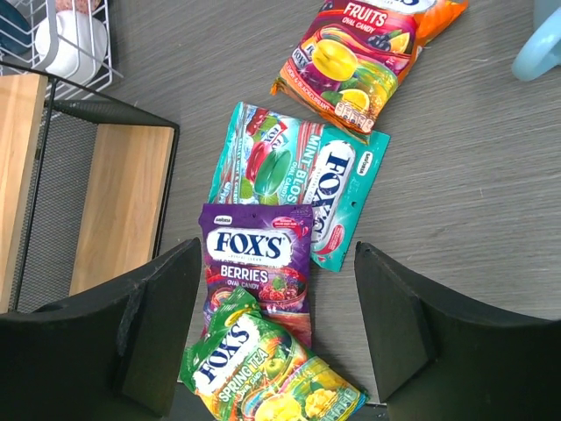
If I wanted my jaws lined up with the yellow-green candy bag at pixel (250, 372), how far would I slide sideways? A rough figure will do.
3 cm to the left
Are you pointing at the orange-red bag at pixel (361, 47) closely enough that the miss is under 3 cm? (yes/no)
no
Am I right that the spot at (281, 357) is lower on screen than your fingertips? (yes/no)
yes
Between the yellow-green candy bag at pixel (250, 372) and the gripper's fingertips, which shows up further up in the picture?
the gripper's fingertips
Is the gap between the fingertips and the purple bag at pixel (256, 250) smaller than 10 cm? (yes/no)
no
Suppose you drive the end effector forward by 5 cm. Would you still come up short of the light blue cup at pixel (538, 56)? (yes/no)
yes
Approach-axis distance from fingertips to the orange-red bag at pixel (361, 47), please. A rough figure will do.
22 cm
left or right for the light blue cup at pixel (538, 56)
right
